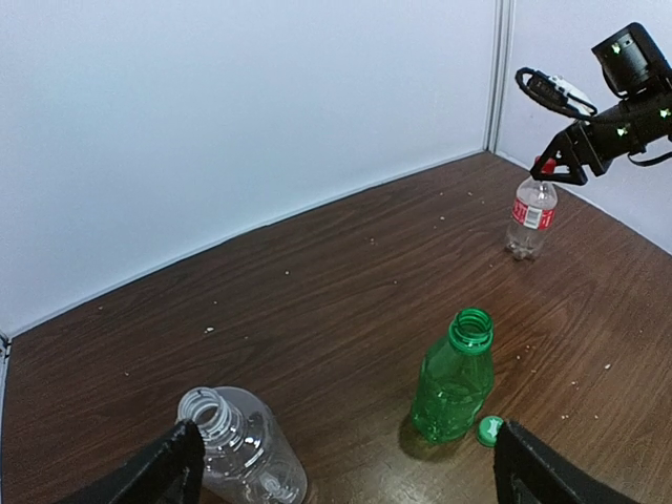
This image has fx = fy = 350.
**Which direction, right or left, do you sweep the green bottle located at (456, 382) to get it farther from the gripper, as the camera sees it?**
right

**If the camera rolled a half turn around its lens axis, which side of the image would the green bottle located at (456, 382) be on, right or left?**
left

